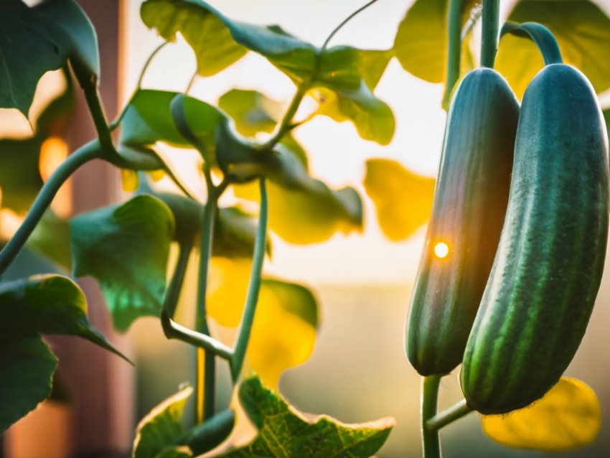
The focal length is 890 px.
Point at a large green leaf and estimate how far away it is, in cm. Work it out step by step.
Pixel: (126, 255)
Endpoints: (120, 205), (130, 324)
Size in the image = √((130 - 120)² + (324 - 205)²) = 119 px
True size ≈ 7.6 cm
Depth = focal length × true size / size in the image = 890 × 7.6 / 119 = 56.8 cm
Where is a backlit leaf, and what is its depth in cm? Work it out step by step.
Pixel: (301, 431)
Endpoints: (252, 421), (381, 445)
Size in the image = √((381 - 252)² + (445 - 421)²) = 131 px
True size ≈ 6.6 cm
Depth = focal length × true size / size in the image = 890 × 6.6 / 131 = 44.8 cm
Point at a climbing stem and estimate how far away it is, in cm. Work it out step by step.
Pixel: (252, 287)
Endpoints: (235, 383), (265, 180)
Size in the image = √((265 - 235)² + (383 - 180)²) = 205 px
True size ≈ 11.9 cm
Depth = focal length × true size / size in the image = 890 × 11.9 / 205 = 51.7 cm
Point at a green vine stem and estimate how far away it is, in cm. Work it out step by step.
Pixel: (199, 309)
Endpoints: (204, 420), (206, 166)
Size in the image = √((206 - 204)² + (420 - 166)²) = 254 px
True size ≈ 14.9 cm
Depth = focal length × true size / size in the image = 890 × 14.9 / 254 = 52.2 cm
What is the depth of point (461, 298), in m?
0.381
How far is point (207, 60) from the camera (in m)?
0.571
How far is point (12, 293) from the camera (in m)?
0.427
